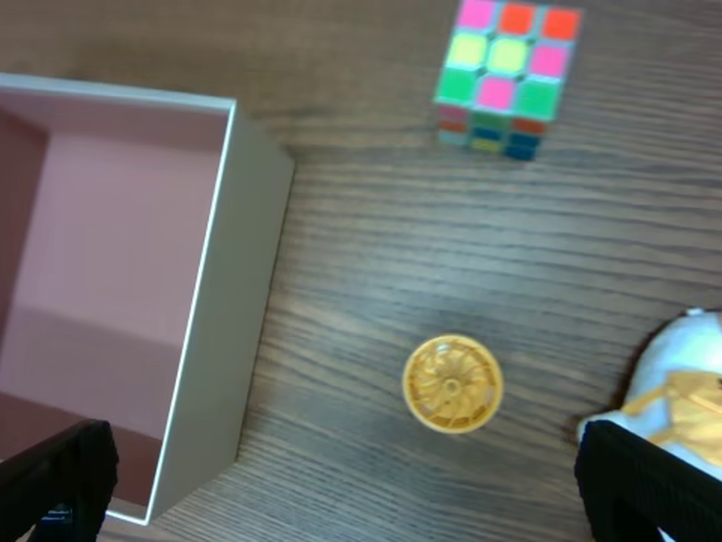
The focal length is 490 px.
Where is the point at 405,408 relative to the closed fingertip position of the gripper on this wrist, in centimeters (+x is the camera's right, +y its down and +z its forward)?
(3.0, 4.4, 18.5)

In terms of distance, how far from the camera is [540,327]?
272 millimetres

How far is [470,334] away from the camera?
0.278 m

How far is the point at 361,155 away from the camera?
0.299 metres

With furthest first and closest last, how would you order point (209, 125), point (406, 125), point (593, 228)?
point (406, 125), point (593, 228), point (209, 125)

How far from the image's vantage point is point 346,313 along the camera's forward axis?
0.291 metres

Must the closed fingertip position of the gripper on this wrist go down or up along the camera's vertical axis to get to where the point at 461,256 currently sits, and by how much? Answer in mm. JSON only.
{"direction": "up", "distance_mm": 43}

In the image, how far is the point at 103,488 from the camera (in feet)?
0.296

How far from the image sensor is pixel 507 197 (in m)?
0.282

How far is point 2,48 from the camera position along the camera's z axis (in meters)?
0.359

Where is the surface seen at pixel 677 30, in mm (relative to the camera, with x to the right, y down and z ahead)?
(174, -132, 274)

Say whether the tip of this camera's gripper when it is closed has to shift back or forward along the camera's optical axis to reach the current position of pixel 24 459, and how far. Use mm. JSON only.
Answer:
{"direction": "back", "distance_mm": 23}

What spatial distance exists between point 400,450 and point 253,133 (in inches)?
7.49

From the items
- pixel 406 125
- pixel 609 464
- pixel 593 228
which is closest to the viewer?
pixel 609 464

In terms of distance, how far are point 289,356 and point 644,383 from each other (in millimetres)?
187

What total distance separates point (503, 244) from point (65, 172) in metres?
0.301

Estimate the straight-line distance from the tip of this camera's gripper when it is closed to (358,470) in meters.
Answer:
0.203

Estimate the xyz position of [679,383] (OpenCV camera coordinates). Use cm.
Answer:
(14.0, 4.9, 22.0)

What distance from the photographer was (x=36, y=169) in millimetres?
332

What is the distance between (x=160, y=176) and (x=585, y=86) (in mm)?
270

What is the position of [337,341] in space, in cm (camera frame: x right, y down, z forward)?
(-1.4, 4.2, 29.1)

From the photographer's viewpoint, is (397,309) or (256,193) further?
(397,309)

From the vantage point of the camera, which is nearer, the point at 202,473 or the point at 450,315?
the point at 202,473

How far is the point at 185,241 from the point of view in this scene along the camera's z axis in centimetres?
31.7

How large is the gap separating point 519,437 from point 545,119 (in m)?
0.165

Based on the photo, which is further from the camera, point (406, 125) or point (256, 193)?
point (406, 125)

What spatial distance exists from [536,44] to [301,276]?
17.5 centimetres
